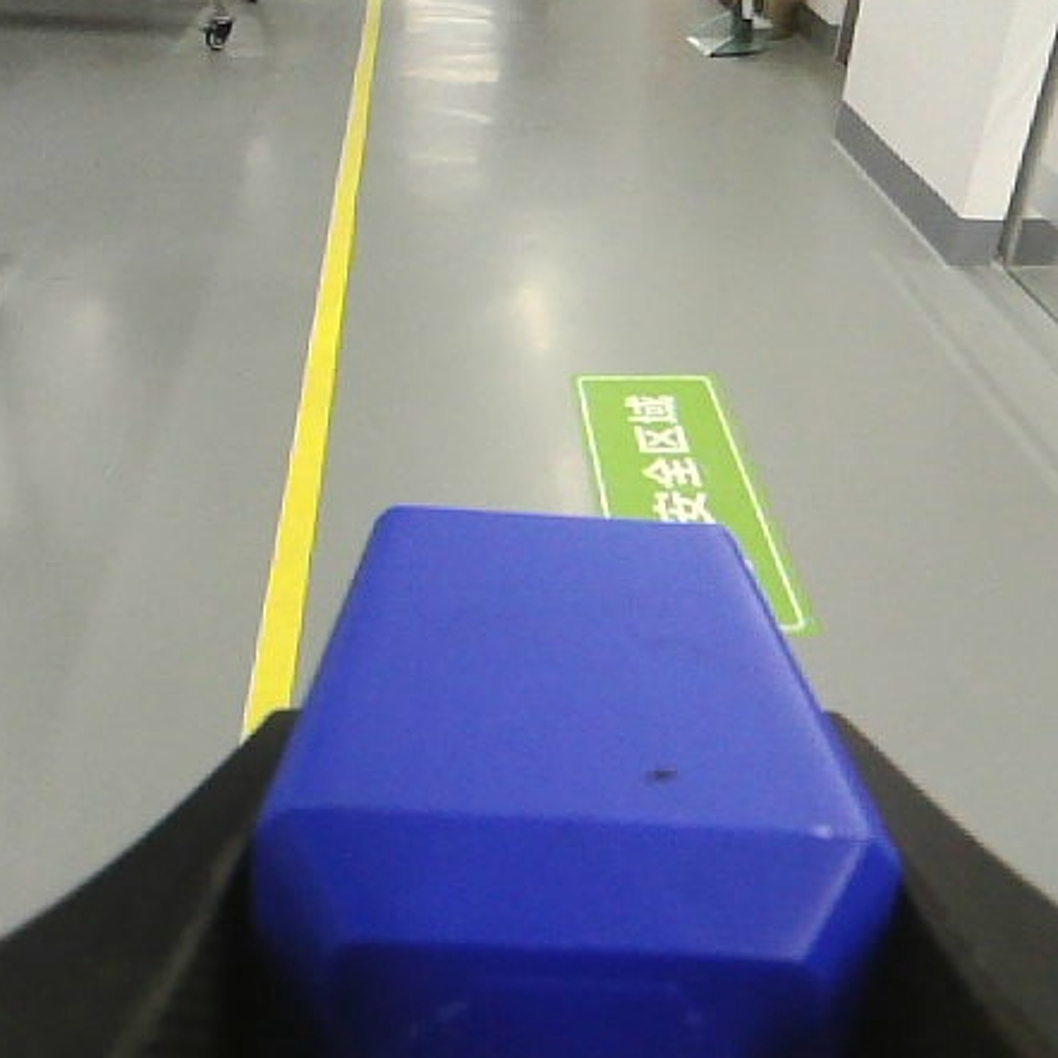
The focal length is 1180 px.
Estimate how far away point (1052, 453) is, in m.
2.14
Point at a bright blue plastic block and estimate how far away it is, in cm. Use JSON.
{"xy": [551, 688], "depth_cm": 10.6}
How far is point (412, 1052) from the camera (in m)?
0.08
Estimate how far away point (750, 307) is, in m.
2.58
